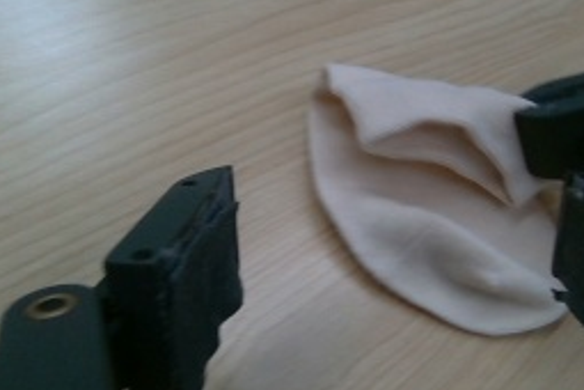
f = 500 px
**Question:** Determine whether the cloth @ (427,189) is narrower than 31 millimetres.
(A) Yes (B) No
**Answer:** (B) No

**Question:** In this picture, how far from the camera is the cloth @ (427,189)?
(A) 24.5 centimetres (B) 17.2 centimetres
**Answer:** (B) 17.2 centimetres

